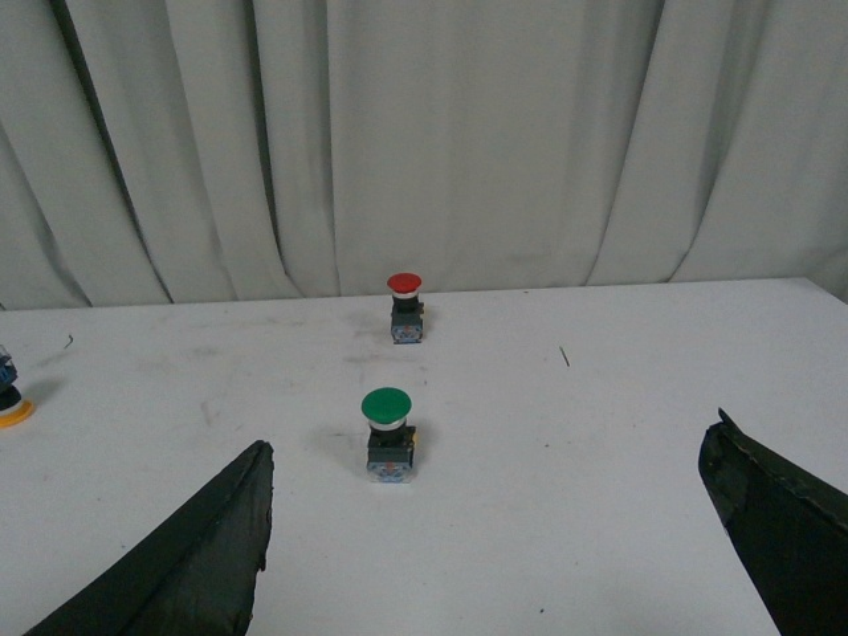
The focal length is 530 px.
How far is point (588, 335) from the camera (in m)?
0.617
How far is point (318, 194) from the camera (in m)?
0.614
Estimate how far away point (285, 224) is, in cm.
63.3
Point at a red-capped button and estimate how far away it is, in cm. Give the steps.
Position in the image: (404, 284)
Edges: (387, 283), (420, 283)
Size in pixels = 420 - 387 = 33 px
Real size ≈ 3.6 cm
Distance = focal length · real size / size in pixels = 530 · 3.6 / 33 = 57.8 cm
